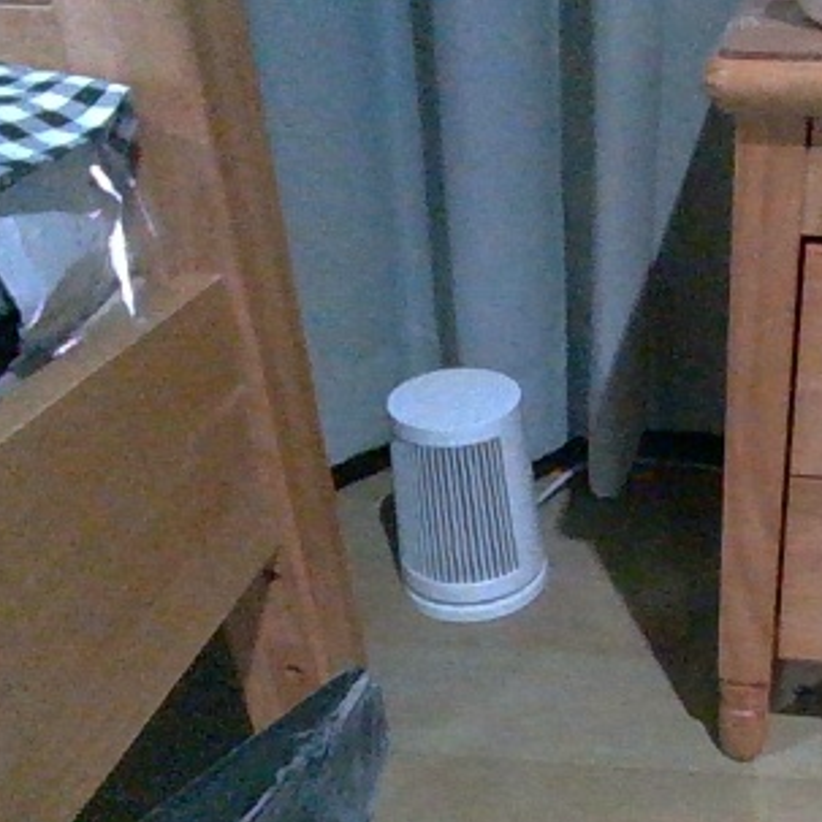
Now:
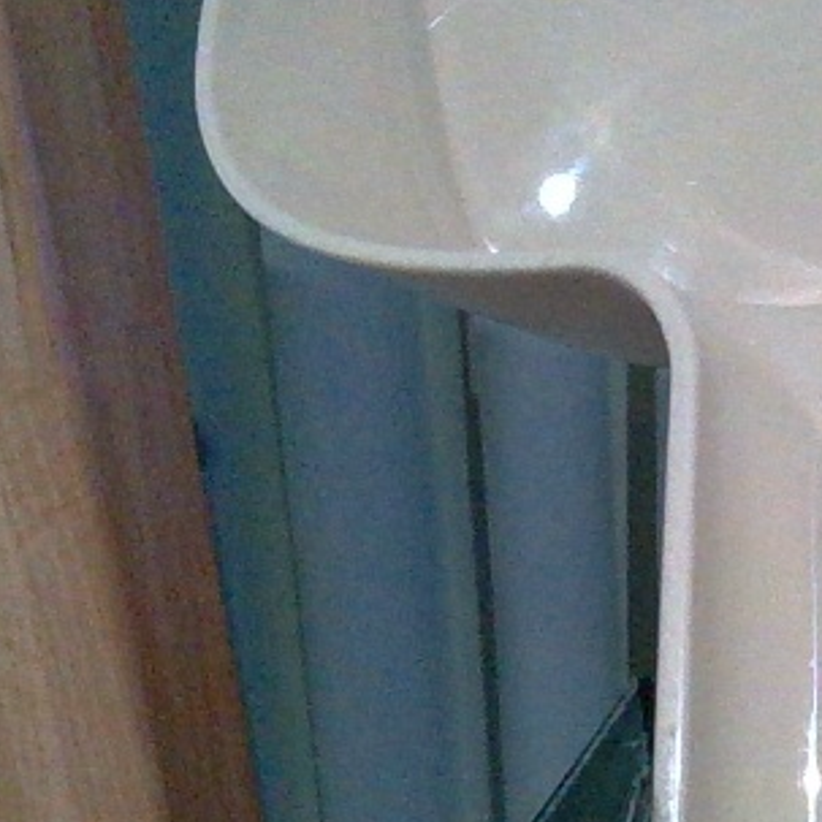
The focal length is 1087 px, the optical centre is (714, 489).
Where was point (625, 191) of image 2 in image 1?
out of view
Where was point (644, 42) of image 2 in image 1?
out of view
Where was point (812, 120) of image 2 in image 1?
out of view
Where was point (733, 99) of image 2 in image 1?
out of view
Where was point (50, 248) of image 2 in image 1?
out of view
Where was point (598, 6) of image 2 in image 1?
out of view
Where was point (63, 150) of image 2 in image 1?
out of view
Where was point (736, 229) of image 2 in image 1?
out of view
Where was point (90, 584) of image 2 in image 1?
out of view
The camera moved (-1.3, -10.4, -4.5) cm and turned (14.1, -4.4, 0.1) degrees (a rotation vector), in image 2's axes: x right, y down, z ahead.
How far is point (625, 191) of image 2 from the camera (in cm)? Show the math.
Match in image 1: out of view, so can't triangulate
Depth ≈ 20.1 cm
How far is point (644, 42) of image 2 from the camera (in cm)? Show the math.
Match in image 1: out of view, so can't triangulate
Depth ≈ 20.8 cm
